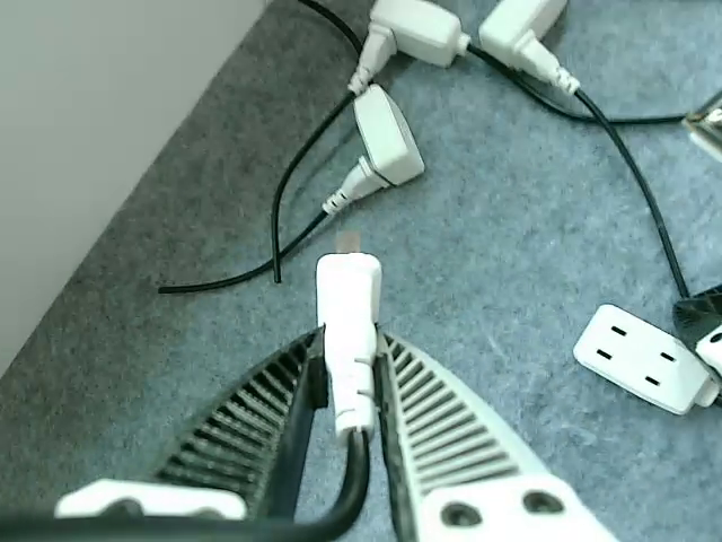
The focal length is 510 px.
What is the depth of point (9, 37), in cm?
24.8
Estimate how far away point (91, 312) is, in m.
0.356
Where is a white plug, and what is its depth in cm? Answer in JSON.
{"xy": [346, 296], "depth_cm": 12.6}
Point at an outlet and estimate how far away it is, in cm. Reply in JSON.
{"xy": [648, 359], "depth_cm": 21.9}
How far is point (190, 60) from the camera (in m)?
0.330
